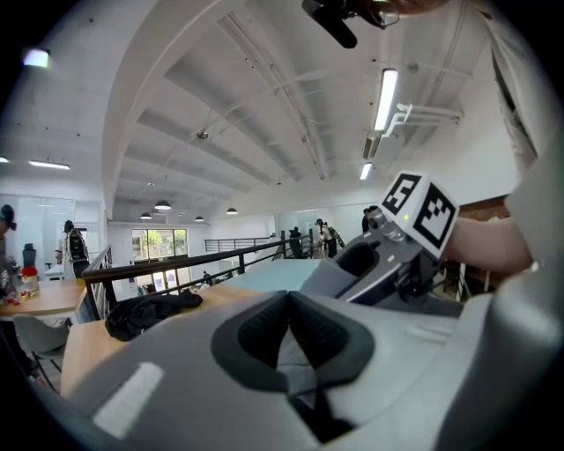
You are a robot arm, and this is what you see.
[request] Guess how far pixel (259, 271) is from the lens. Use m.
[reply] 1.636 m
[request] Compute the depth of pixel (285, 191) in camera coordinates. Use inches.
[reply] 223.4 in
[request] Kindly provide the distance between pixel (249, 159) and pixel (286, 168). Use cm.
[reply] 134.8 cm
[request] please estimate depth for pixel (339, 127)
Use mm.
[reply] 2489 mm
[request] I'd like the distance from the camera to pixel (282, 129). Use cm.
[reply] 278.0 cm
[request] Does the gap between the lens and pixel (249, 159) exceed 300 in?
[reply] no
